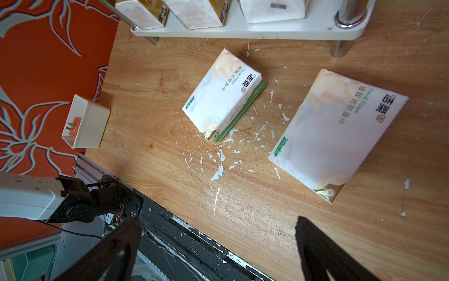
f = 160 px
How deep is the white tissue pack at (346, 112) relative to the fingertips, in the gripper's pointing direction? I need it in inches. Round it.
5in
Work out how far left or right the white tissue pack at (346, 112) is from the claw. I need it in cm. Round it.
Right by 15cm
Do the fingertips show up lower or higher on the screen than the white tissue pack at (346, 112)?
Lower
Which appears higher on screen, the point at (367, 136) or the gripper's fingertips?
The point at (367, 136)
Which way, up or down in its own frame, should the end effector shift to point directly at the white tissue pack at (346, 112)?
Up
